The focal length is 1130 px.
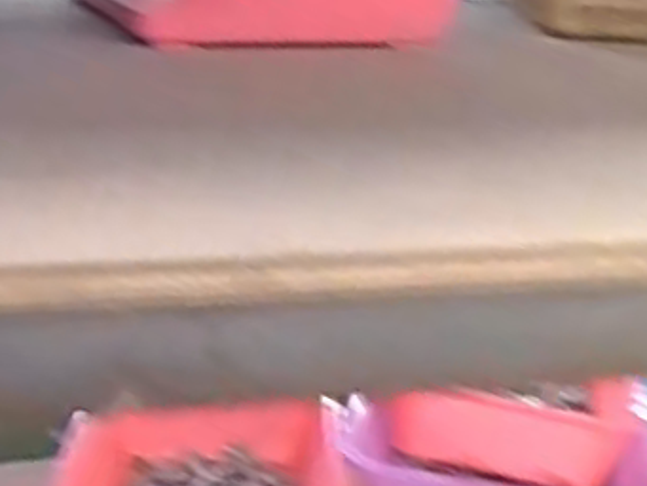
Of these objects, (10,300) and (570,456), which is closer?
(10,300)

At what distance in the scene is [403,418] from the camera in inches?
30.76

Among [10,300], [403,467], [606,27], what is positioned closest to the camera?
[10,300]

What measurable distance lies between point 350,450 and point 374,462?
20 mm

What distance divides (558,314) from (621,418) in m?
0.544

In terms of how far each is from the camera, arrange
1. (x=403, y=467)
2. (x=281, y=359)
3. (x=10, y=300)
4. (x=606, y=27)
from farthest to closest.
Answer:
(x=403, y=467) → (x=606, y=27) → (x=281, y=359) → (x=10, y=300)

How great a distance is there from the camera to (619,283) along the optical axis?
273 mm

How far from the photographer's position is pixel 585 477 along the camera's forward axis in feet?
2.564

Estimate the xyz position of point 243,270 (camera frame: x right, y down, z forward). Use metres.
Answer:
(-0.018, 0.006, 0.253)

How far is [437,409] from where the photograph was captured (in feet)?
2.565

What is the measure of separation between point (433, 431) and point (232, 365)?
54.0cm

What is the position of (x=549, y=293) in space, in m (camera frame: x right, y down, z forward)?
(0.053, 0.012, 0.268)

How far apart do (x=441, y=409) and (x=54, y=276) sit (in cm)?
57.0

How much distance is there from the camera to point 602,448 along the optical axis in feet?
2.566

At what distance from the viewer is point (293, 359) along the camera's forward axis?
0.870ft

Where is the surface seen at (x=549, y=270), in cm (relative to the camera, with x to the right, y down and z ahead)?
(5.3, 0.7, 26.7)

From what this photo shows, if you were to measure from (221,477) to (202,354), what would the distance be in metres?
0.595

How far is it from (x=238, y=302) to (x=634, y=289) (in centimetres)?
9.7

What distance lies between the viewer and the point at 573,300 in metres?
0.271

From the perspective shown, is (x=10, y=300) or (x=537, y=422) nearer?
(x=10, y=300)

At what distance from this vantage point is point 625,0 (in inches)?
25.19

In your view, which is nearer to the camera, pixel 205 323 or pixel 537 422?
pixel 205 323

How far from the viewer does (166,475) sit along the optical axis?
846 millimetres
